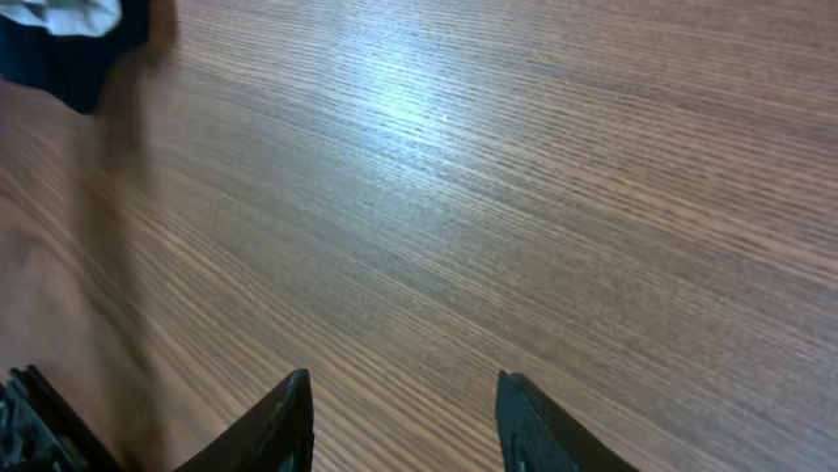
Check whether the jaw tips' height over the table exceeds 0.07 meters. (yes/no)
Yes
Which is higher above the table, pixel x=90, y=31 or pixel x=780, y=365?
Pixel x=90, y=31
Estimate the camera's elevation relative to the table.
0.220 meters
